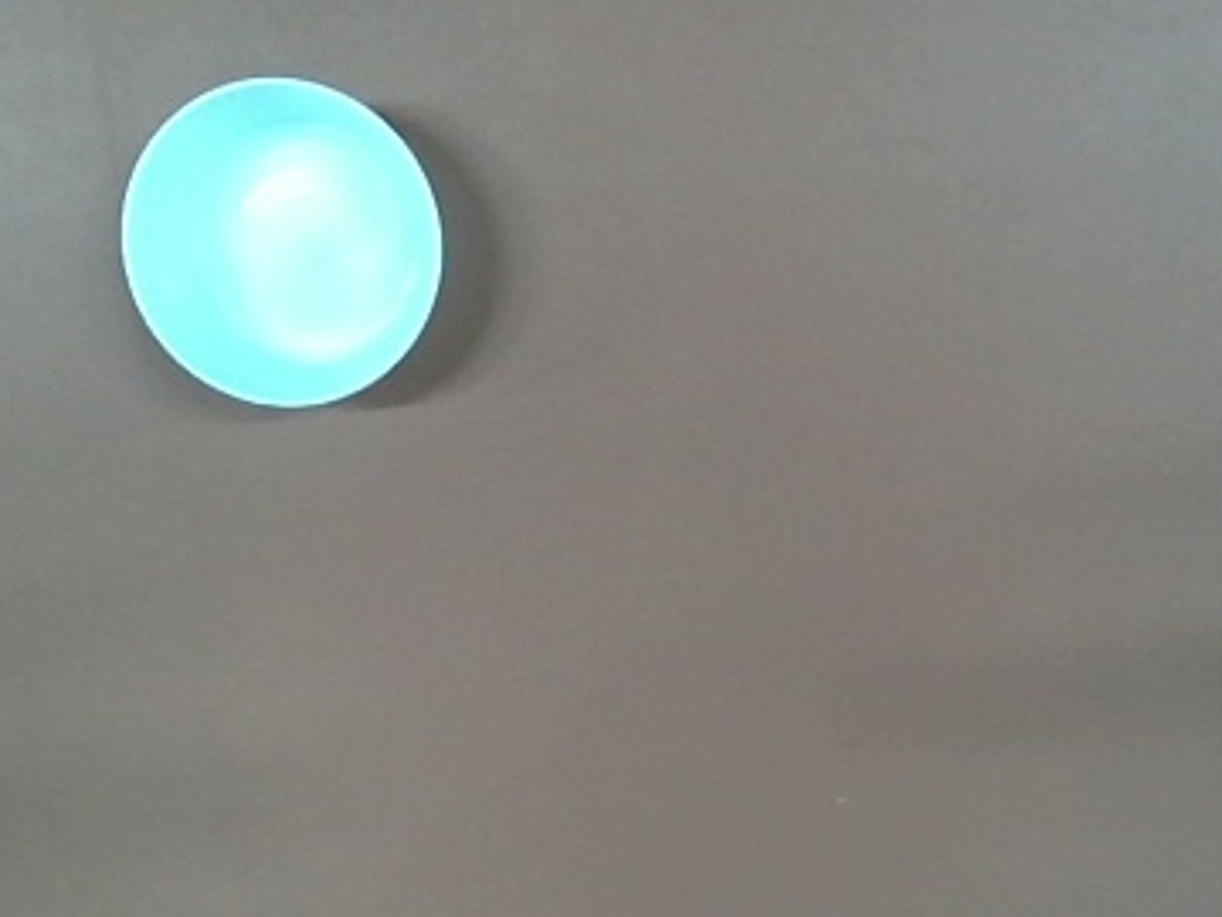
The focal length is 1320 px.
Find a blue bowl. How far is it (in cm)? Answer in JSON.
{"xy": [276, 205], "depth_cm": 52.4}
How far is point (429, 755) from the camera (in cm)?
57.9
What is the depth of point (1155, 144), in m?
0.516
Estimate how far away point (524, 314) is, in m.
0.535
